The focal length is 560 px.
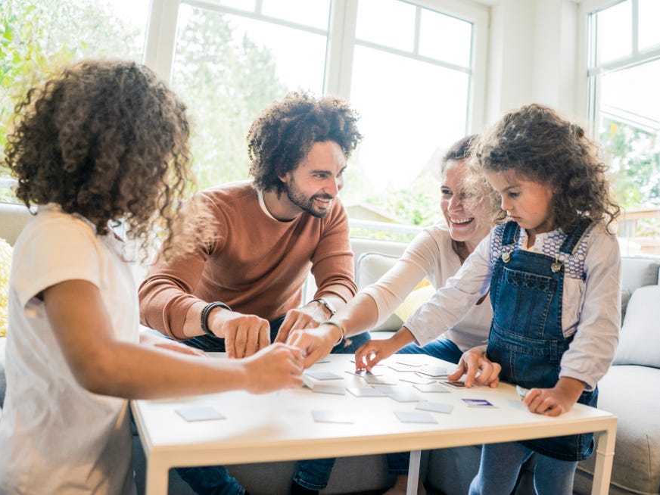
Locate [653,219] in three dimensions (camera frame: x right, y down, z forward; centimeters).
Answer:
(194, -17, 330)

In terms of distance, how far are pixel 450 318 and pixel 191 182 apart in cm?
72

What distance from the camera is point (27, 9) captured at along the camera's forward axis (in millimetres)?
2907

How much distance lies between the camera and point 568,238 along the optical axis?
124 centimetres

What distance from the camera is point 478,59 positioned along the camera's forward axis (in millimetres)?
4130

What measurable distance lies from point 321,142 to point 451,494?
118 cm

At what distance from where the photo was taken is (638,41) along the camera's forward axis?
141 inches

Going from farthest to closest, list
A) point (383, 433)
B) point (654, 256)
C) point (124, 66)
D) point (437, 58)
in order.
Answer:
point (437, 58)
point (654, 256)
point (124, 66)
point (383, 433)

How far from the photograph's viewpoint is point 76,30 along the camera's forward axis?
9.94ft

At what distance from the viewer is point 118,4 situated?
3107mm

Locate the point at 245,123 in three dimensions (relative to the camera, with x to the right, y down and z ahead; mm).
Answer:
(-512, -753, 3415)

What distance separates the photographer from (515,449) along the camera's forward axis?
1.26 meters

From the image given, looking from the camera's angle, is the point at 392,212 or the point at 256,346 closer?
the point at 256,346

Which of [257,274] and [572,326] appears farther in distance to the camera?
[257,274]

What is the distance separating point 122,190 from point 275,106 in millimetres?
1051

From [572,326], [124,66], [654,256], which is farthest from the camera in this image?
[654,256]

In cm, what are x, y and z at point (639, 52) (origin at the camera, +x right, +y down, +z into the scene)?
(201, -126, 357)

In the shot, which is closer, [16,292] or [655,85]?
[16,292]

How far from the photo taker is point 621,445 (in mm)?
1354

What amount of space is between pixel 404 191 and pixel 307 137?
7.28 ft

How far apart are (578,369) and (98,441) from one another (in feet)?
2.88

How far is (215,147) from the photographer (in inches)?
130

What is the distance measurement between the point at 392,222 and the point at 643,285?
169cm
